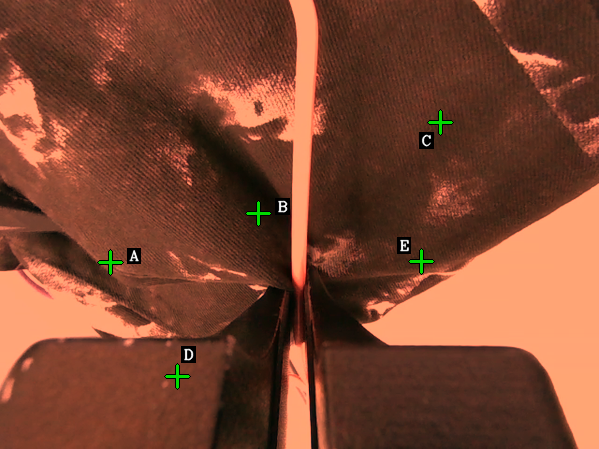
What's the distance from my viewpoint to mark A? 5.0 in
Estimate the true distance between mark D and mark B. 3.5 in
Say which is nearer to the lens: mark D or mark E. Mark D
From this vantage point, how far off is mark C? 4.3 in
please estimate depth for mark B 4.7 in
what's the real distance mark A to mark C 4.7 in
